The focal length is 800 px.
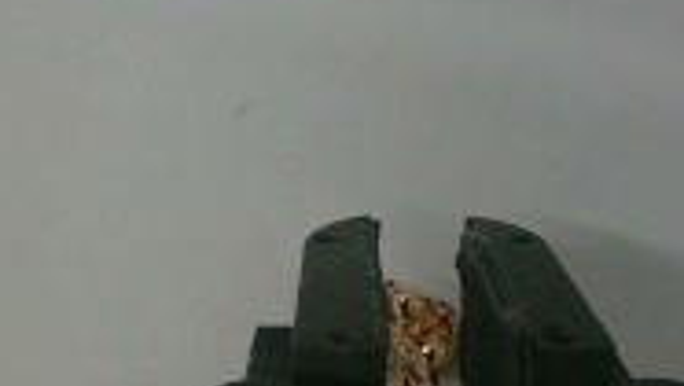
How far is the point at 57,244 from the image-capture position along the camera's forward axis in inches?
6.21

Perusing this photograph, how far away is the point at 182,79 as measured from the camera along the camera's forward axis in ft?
0.53

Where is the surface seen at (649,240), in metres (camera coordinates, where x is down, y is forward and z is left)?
(0.007, 0.121, -0.047)

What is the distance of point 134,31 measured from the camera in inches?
6.64

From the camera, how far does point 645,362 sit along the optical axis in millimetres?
115

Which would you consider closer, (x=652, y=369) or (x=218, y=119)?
(x=652, y=369)

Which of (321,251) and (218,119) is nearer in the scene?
(321,251)

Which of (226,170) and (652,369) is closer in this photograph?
(652,369)

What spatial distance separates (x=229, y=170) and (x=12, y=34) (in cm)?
6.8

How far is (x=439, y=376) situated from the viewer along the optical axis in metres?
0.11

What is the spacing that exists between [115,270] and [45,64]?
53 millimetres

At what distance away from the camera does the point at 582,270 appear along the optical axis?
12.3cm

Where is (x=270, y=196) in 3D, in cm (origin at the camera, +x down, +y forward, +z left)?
(0.1, 14.5, 1.3)

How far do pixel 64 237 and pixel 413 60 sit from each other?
0.08m

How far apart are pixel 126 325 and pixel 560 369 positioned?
0.10 m

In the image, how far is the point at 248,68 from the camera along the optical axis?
0.512 feet

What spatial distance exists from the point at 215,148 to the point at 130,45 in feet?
0.11

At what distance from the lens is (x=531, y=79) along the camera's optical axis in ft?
0.45

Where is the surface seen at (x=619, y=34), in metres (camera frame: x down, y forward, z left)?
(-0.026, 0.133, -0.046)

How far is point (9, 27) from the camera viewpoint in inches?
7.15

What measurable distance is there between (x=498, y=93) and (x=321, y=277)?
0.204 ft
